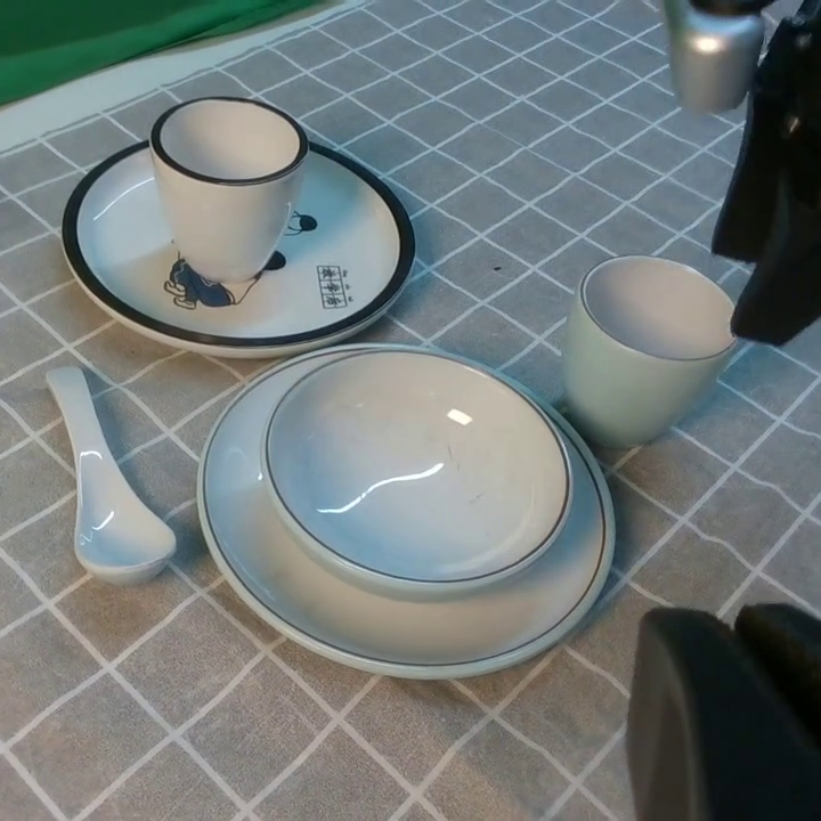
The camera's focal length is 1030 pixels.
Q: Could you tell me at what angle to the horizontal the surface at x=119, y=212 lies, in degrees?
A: 21°
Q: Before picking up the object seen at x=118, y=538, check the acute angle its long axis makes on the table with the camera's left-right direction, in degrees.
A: 58°
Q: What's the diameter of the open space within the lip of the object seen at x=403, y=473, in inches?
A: 5 inches
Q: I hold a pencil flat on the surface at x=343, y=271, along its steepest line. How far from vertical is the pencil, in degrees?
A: 82°
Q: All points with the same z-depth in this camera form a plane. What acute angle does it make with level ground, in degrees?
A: 44°
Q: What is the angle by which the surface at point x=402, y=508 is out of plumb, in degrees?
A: 74°
